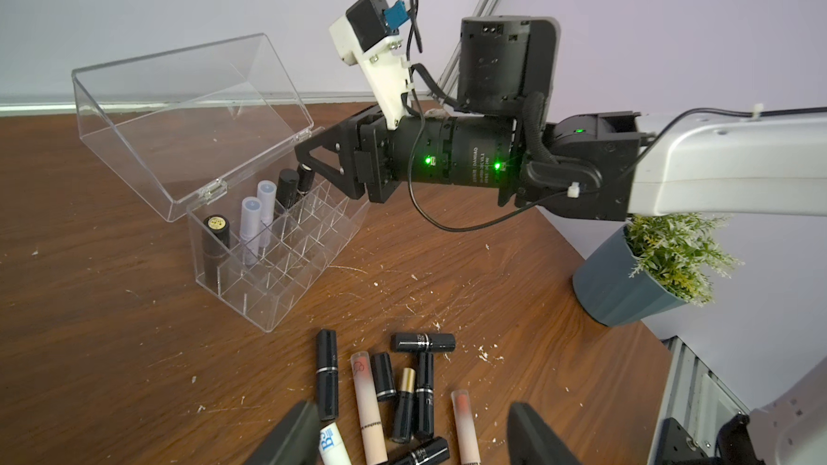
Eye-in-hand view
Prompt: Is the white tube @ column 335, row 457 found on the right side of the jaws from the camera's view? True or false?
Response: False.

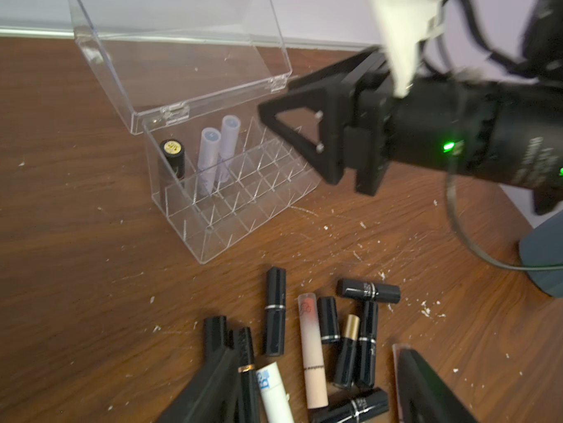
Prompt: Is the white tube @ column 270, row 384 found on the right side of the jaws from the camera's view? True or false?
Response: False.

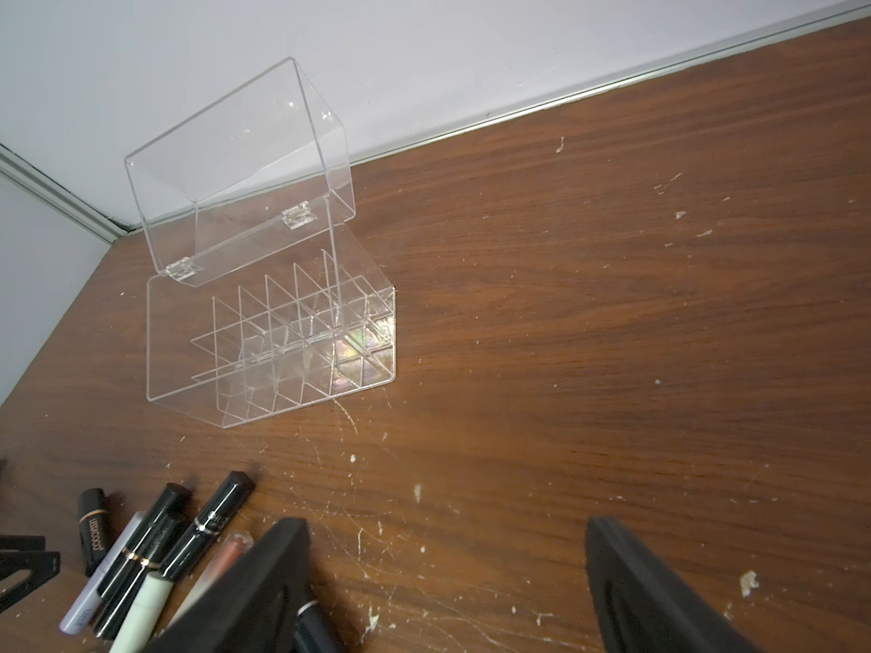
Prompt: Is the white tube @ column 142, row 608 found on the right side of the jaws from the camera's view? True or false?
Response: False.

